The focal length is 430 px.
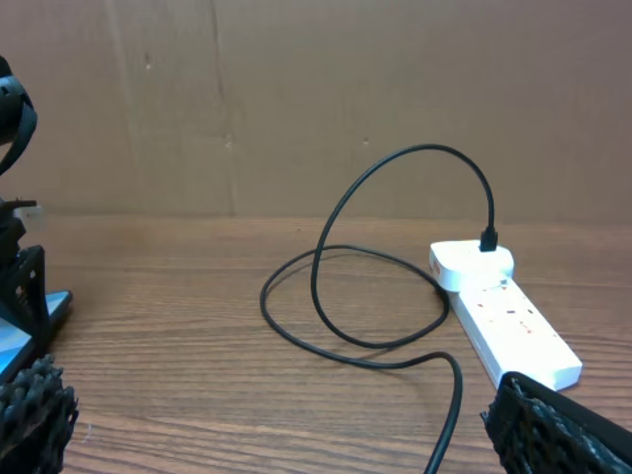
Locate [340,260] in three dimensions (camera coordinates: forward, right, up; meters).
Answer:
(0.516, 0.028, -0.027)

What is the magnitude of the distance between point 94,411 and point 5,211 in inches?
7.29

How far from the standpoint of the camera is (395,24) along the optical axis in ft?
1.699

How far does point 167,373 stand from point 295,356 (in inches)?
4.25

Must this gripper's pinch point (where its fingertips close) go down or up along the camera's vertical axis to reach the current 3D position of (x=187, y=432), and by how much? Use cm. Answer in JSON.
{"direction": "down", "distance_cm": 10.5}

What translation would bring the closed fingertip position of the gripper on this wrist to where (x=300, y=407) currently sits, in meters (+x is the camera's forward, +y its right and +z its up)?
(0.224, -0.005, -0.093)

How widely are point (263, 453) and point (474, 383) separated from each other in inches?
6.70

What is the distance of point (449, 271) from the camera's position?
402mm

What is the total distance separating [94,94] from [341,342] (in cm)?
49.0

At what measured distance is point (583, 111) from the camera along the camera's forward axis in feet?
1.787

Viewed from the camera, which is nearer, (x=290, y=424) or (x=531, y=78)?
(x=290, y=424)

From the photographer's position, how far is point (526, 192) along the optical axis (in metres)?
0.595

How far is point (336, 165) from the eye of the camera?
0.599 m

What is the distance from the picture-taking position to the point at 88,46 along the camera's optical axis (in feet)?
1.816

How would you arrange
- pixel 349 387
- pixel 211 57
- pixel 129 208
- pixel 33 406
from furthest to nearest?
pixel 129 208, pixel 211 57, pixel 349 387, pixel 33 406

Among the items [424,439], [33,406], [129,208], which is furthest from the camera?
[129,208]

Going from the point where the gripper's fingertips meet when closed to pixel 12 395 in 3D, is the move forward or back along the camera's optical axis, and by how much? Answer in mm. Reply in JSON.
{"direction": "back", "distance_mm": 22}

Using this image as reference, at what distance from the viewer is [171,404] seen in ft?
1.048

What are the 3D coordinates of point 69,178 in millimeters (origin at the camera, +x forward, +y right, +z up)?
(642, -387, 92)

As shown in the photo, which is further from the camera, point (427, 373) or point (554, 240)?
point (554, 240)

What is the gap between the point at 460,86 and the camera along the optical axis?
543 millimetres

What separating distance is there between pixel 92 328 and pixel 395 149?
424 millimetres

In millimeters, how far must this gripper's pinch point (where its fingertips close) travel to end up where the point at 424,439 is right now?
238

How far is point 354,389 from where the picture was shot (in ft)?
1.100

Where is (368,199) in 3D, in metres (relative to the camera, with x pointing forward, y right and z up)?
(0.617, 0.073, 0.054)

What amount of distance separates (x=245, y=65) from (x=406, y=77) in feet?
0.676

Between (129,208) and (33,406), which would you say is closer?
(33,406)
